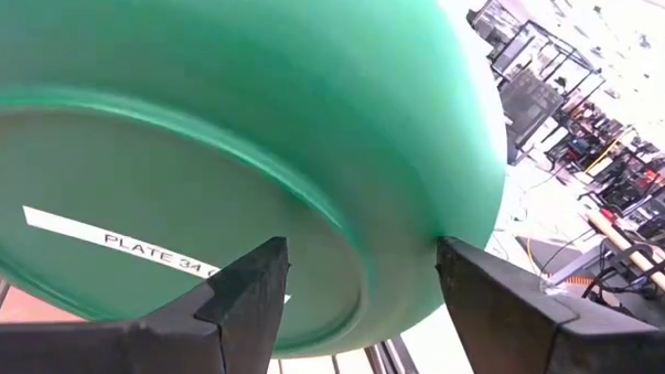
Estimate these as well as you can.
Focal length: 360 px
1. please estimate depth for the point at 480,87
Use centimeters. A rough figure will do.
Somewhere near 9 cm.
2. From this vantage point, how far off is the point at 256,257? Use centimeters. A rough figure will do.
Close to 9 cm.
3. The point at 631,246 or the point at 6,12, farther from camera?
The point at 631,246 is the farther one.
